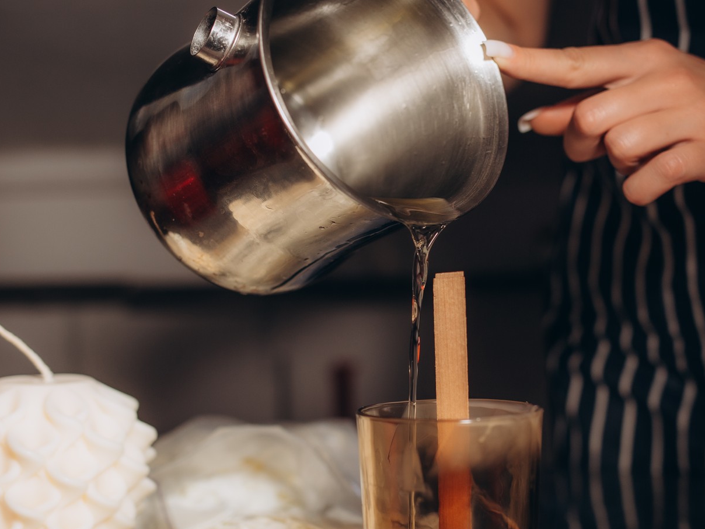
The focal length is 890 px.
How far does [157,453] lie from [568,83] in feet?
1.77

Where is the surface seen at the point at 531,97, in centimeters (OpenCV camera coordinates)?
(40, -37, 195)

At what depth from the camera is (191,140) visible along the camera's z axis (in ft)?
2.05

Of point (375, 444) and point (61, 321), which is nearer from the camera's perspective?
point (375, 444)

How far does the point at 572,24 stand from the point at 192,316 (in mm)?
1076

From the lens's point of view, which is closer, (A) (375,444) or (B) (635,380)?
(A) (375,444)

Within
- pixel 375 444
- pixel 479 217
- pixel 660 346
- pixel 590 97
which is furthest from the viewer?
pixel 479 217

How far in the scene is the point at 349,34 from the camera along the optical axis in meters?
0.76

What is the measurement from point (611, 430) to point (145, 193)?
0.75 m

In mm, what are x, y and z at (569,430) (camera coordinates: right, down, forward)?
(300, 229, 1213)

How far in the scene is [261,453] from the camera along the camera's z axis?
0.86 meters

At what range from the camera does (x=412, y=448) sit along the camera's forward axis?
1.74ft

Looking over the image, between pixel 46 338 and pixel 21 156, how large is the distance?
0.43m

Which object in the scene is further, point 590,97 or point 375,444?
point 590,97

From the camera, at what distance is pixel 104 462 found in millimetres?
690

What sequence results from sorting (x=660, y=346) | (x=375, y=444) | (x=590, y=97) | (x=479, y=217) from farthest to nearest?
(x=479, y=217), (x=660, y=346), (x=590, y=97), (x=375, y=444)

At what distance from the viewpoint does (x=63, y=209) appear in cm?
210

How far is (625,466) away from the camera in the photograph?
1.16 m

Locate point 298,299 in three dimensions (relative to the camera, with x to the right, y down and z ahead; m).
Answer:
(-0.12, 0.08, 2.02)

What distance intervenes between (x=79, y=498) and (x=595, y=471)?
27.2 inches

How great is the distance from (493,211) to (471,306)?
22 centimetres

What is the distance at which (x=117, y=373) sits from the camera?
207 centimetres

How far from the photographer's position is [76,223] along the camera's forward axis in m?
2.09
